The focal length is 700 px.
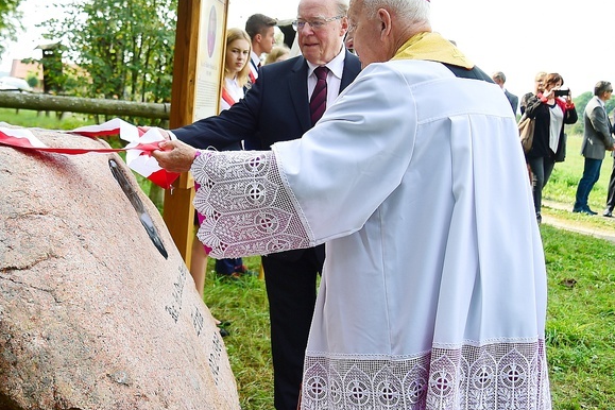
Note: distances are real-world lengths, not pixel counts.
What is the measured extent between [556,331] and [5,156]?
4463 mm

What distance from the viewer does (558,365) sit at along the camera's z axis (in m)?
4.73

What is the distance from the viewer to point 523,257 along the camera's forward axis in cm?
200

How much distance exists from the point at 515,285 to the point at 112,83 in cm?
617

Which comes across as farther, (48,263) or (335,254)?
(335,254)

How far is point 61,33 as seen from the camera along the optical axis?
23.6 ft

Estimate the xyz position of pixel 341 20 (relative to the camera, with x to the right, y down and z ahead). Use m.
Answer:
(0.16, -0.86, 3.29)

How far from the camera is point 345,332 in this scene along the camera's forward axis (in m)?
1.94

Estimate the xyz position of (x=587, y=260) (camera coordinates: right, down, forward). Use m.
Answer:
(3.09, 0.62, 7.87)

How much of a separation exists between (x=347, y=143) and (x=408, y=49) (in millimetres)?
396

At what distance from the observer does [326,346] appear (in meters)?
2.02

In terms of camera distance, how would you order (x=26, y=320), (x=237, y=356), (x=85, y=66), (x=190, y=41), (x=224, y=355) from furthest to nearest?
(x=85, y=66), (x=237, y=356), (x=190, y=41), (x=224, y=355), (x=26, y=320)

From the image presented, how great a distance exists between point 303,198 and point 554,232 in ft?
28.1

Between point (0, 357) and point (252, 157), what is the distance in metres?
0.82

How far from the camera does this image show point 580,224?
11.0 metres

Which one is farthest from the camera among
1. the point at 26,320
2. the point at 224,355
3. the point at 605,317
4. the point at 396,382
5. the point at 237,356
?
the point at 605,317

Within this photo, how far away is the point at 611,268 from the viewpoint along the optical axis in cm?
757

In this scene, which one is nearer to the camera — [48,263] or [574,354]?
[48,263]

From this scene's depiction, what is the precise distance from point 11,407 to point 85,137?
3.93 feet

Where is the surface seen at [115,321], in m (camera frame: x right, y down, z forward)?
(-0.48, 0.29, 1.73)

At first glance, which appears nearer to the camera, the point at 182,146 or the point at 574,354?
the point at 182,146

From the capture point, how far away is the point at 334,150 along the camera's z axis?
74.3 inches

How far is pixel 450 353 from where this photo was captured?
1.86 m
